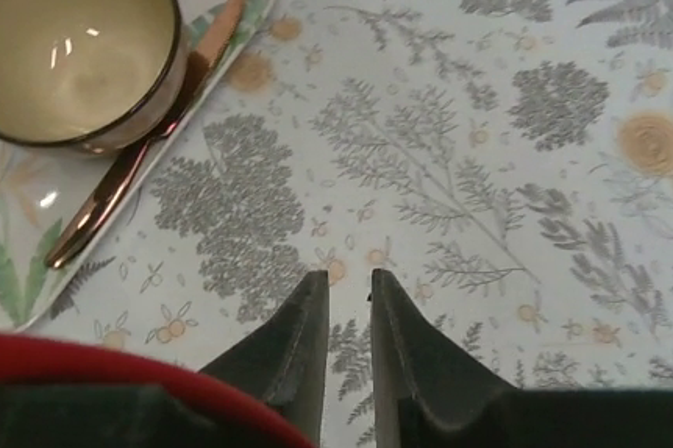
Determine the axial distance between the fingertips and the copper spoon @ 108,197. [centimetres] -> 15.7
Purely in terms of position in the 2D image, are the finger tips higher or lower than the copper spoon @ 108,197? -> lower
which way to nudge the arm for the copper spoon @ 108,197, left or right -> left
